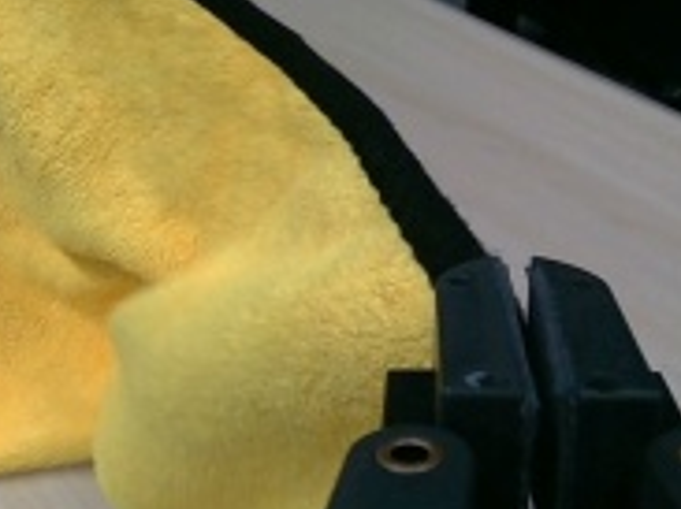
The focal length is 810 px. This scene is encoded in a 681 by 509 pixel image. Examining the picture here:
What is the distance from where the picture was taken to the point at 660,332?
34.4cm

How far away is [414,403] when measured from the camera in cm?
8.4

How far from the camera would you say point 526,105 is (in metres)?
0.49

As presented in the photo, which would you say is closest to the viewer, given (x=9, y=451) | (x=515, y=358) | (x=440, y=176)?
(x=515, y=358)

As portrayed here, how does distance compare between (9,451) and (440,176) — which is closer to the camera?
(9,451)

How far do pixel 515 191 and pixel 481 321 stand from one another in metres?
0.35

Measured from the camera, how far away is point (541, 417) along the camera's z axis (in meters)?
0.08

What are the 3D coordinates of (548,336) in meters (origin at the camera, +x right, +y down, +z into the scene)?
(0.022, 0.009, 0.083)

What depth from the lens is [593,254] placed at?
38.6 cm

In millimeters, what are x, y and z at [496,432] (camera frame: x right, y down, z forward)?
(14, 16, 73)

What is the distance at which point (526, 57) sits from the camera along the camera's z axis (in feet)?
1.75

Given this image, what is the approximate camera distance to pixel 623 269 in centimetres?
37.6

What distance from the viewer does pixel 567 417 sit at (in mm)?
70

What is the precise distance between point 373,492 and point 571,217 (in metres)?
0.37

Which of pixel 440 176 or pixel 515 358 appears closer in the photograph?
pixel 515 358

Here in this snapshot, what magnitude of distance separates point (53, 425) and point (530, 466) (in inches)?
10.37

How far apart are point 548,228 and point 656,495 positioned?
35.1cm

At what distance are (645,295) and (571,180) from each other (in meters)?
0.09

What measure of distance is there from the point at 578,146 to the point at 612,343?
1.309 feet

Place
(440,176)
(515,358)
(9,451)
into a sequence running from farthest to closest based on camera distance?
(440,176), (9,451), (515,358)

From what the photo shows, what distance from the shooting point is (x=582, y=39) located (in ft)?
5.41

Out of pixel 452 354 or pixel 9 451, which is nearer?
pixel 452 354

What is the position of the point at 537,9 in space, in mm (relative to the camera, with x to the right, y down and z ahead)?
(413, -511, 1653)
